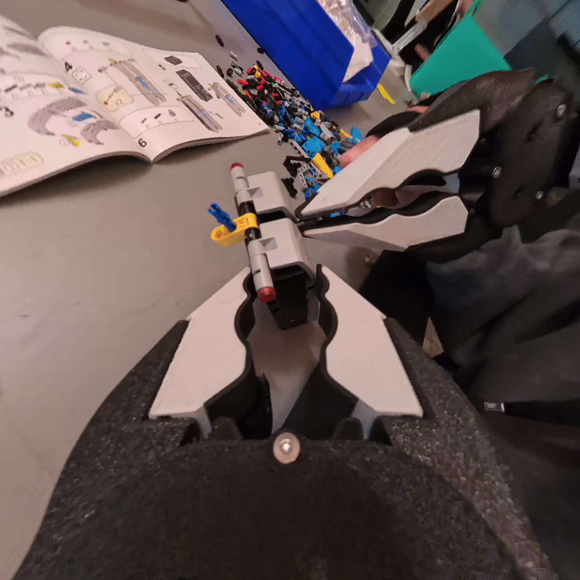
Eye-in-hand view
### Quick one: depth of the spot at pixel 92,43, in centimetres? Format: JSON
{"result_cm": 21.2}

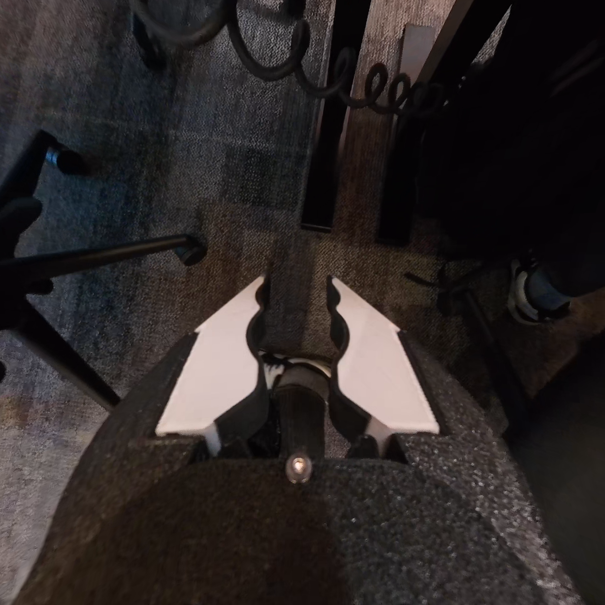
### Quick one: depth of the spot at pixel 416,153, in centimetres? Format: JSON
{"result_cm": 59.4}

